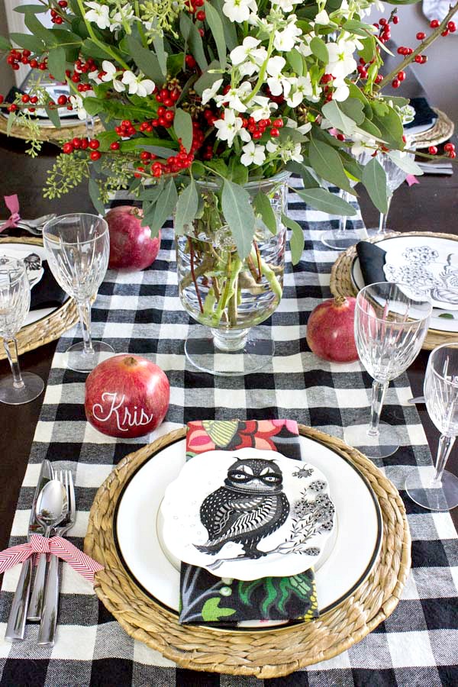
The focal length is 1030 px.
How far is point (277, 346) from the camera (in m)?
1.412
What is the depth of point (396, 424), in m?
1.275
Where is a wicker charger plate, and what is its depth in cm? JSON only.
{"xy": [249, 643], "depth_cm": 97.9}
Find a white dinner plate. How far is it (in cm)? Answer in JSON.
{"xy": [327, 576], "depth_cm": 102.9}
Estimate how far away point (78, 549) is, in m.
1.062
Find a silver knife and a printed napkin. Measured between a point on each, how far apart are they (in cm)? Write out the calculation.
Silver knife: pixel (26, 570), depth: about 106.3 cm
Printed napkin: pixel (242, 592), depth: about 100.5 cm
Offset across the image: about 22.3 cm
Depth offset = 106.3 - 100.5 = 5.8 cm
Distance = sqrt(offset across the image^2 + depth offset^2) = sqrt(22.3^2 + 5.8^2) = 23.0 cm
